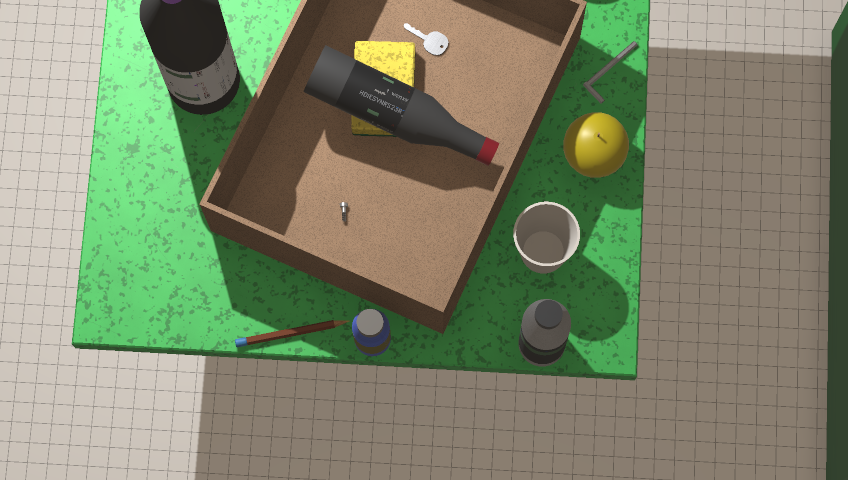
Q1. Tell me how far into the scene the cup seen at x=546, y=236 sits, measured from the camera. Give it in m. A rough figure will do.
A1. 2.4m

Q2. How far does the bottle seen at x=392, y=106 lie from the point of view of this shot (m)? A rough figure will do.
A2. 2.4m

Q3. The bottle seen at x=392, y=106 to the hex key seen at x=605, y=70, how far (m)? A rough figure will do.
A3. 0.3m

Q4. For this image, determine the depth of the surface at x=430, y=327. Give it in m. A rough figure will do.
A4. 2.4m

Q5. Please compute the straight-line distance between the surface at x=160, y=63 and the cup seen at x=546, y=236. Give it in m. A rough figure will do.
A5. 0.5m

